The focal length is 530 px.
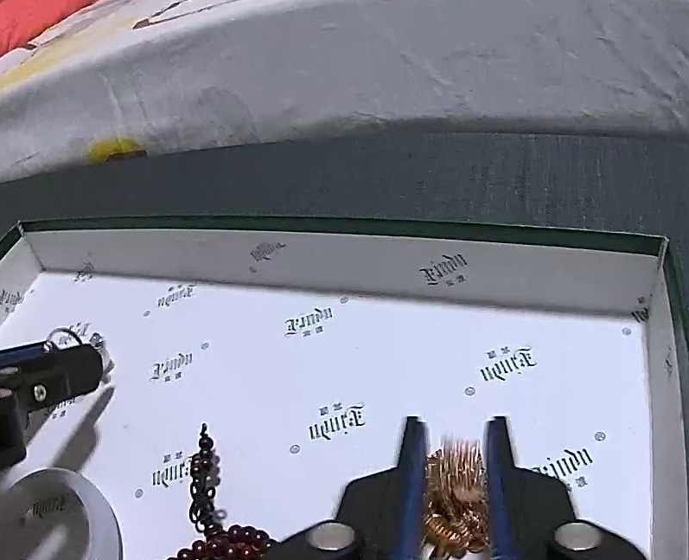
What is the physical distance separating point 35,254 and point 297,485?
231mm

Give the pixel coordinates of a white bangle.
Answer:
(54,558)

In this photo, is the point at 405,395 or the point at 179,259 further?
the point at 179,259

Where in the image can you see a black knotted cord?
(206, 480)

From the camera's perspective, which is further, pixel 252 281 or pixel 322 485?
pixel 252 281

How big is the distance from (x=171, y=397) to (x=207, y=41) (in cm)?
32.0

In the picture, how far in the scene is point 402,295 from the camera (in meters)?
0.202

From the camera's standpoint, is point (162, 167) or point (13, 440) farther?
point (162, 167)

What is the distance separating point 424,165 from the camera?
0.313 meters

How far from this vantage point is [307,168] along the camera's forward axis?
338 millimetres

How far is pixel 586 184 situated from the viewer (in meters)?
0.265

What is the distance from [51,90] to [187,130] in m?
0.203

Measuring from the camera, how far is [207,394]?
0.622 feet

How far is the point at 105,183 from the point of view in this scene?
0.411 metres

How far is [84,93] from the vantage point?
466 millimetres

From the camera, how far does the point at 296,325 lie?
0.671 ft

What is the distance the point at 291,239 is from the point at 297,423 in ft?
0.233

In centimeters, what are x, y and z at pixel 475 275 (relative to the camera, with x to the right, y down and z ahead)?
(4.6, -0.2, 18.3)

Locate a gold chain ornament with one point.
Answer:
(452, 498)

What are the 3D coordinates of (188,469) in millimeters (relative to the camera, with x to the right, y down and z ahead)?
(-55, 62, 167)
